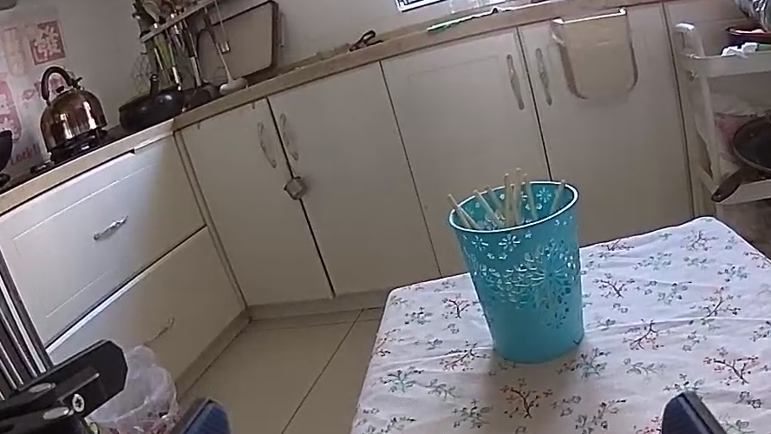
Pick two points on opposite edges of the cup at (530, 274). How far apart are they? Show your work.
Real span ≈ 10.8 cm
Opposite edges: (476, 293), (579, 258)
Apparent span = √((579 − 476)² + (293 − 258)²) = 109 px
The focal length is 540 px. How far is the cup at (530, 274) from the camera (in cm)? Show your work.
Depth = focal length × real span / apparent span = 540 × 10.8 / 109 = 53.5 cm
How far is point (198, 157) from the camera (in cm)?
156.6
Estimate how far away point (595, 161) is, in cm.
132.9
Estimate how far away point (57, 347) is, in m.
1.036
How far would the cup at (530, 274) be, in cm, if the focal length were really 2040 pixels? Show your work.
Depth = focal length × real span / apparent span = 2040 × 10.8 / 109 = 202.1 cm
